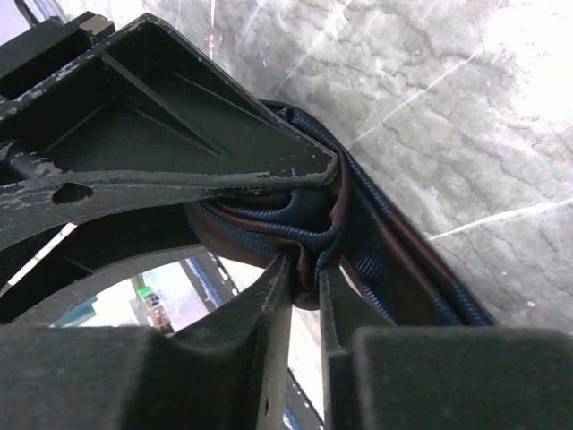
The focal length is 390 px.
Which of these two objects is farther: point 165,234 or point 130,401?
point 165,234

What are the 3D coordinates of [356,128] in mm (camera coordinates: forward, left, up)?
(130, -24, 29)

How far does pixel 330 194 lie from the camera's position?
135 mm

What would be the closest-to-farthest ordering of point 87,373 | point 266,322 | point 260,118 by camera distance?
point 87,373, point 266,322, point 260,118

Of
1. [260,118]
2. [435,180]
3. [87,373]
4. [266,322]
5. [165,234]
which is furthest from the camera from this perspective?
[165,234]

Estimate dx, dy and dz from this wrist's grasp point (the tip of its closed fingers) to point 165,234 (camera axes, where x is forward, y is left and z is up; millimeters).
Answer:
(8, 55, 10)

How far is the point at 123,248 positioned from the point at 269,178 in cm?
6.7

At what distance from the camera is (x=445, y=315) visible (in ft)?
0.38

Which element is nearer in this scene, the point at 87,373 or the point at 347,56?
the point at 87,373

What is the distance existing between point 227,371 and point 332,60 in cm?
10.7

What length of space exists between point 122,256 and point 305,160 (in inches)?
3.08

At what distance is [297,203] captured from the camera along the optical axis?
13.2cm

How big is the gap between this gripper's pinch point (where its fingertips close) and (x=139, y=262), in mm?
64

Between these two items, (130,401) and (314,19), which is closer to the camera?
(130,401)

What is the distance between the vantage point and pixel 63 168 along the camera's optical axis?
0.356 ft

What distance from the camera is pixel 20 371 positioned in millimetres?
33

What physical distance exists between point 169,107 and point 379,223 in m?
0.08

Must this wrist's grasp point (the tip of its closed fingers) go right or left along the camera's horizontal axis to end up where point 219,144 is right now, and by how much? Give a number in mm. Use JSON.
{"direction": "left", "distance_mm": 29}

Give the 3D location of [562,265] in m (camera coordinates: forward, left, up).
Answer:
(0.088, -0.067, -0.012)

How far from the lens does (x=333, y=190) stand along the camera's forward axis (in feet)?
0.44

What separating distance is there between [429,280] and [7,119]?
127 millimetres

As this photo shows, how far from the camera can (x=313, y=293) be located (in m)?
0.14

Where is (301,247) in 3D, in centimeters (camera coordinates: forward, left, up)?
(13.2, -0.5, -1.1)

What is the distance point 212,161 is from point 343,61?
5.3 centimetres

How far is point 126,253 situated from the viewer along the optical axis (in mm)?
152

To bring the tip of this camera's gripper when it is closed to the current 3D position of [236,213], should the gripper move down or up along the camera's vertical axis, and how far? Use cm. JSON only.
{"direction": "up", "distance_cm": 1.8}

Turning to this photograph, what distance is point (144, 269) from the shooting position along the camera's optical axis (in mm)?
160
